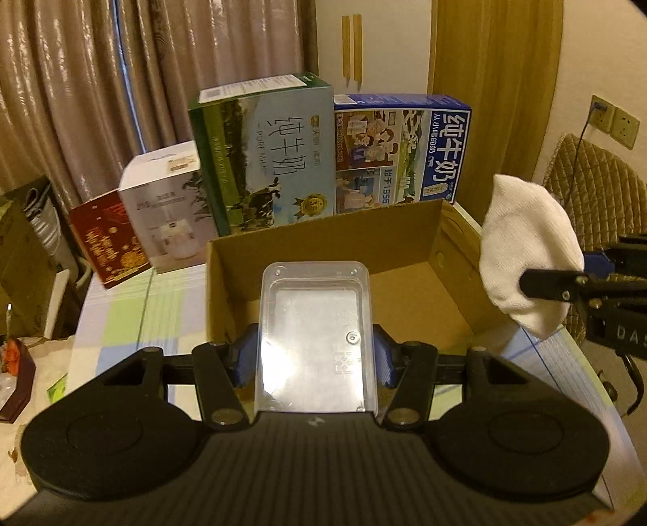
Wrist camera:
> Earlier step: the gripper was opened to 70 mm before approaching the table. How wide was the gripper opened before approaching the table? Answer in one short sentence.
The gripper was opened to 70 mm.
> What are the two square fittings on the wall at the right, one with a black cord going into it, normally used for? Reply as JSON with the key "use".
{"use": "supplying electrical power to plugged-in devices"}
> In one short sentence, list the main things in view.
There is a black gripper, a clear plastic container, a cardboard box, a white cloth item held by another arm, several printed boxes, a checked tablecloth, a curtain and wall sockets.
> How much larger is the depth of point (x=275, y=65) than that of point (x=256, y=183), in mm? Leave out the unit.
692
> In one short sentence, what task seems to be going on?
A robot seems to be packing items into a box or taking them out of it.
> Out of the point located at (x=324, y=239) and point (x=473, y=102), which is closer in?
point located at (x=324, y=239)
